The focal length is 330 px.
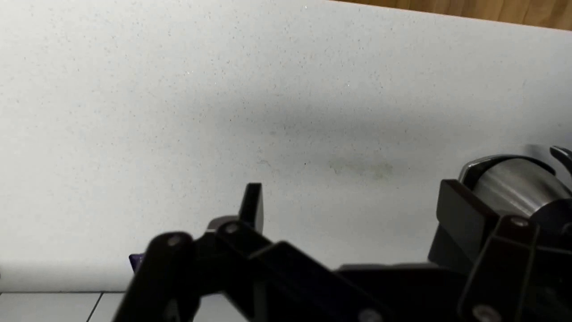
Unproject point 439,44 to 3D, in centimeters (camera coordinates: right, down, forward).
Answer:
(26.2, -19.7, 57.0)

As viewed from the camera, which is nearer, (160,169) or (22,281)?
(160,169)

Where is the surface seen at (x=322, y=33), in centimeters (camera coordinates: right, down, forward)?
(5.6, -20.7, 54.4)

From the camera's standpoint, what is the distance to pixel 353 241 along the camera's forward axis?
2.393 ft

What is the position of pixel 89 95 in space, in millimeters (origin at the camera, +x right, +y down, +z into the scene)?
(-335, -105, 549)

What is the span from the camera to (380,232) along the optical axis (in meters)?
0.727

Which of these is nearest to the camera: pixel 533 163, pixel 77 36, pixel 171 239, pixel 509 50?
pixel 171 239

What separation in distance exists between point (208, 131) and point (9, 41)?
1.071 ft

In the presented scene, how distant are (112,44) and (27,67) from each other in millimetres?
141

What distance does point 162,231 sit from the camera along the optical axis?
67.1 centimetres

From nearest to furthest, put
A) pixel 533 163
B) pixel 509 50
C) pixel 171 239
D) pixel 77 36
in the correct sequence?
pixel 171 239, pixel 77 36, pixel 509 50, pixel 533 163

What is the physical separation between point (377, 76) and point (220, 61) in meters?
0.277

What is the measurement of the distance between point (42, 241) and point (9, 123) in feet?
0.812

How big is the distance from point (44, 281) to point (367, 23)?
0.826 meters

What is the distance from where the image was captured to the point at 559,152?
616 millimetres

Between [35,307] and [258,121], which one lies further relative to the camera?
[35,307]

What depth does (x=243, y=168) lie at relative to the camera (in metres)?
0.631

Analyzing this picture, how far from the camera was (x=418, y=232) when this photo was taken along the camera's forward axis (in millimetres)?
737

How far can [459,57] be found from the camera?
58.2 centimetres

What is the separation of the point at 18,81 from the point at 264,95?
398mm

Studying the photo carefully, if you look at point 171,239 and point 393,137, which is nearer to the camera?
point 171,239

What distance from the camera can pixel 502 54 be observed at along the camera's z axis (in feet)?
1.931

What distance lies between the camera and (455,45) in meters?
0.573
